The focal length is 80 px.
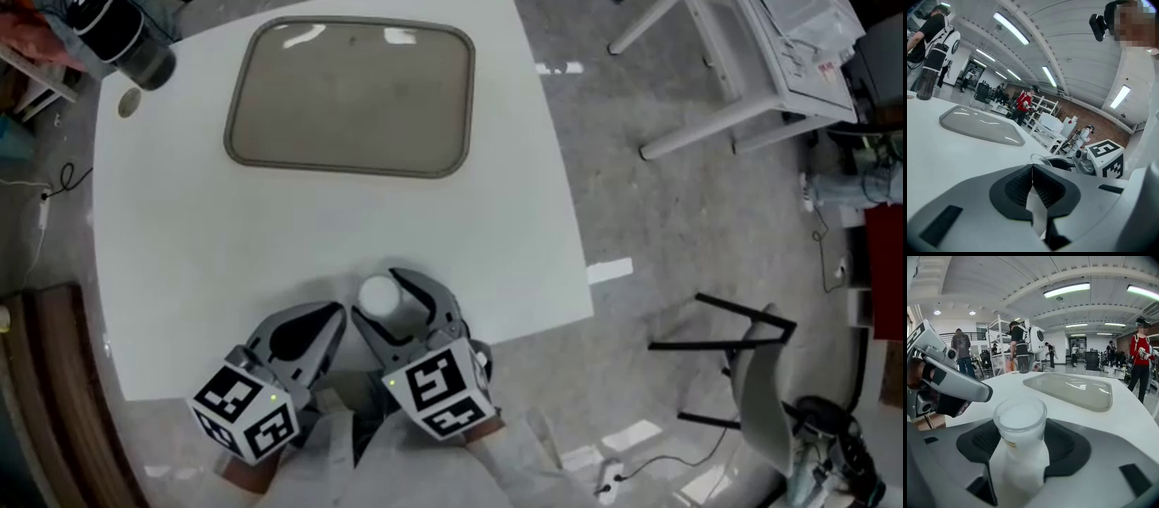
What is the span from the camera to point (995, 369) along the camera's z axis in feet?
7.39

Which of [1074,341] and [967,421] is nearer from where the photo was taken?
[967,421]

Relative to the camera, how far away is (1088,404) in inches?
7.69

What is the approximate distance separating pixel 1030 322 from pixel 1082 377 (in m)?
4.08

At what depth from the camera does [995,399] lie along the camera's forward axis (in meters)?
0.26

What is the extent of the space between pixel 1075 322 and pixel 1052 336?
200.2 cm

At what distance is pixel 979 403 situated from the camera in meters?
0.24

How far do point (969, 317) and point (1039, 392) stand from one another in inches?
354.06

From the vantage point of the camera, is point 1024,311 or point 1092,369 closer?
point 1092,369

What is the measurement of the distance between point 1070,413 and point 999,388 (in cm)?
31.7

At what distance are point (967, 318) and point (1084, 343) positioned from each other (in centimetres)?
1036.0

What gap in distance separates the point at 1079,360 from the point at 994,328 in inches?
258.03

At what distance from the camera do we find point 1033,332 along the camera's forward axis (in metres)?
1.11

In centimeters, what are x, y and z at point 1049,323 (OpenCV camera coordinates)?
(113.9, -370.8, 430.9)

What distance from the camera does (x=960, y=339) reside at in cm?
133.7

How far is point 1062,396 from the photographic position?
25.5 centimetres

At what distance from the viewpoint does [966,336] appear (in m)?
1.47

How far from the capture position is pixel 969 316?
4321 millimetres

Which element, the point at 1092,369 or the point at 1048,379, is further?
the point at 1092,369

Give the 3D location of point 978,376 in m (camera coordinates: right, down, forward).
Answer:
(-2.499, -0.259, 3.109)

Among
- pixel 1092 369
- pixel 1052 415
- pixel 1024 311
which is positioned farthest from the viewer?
pixel 1024 311

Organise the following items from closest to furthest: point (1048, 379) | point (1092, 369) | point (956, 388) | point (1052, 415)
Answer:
point (956, 388), point (1052, 415), point (1048, 379), point (1092, 369)

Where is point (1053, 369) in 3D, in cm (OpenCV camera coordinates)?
(121.2, -74.8, 451.1)
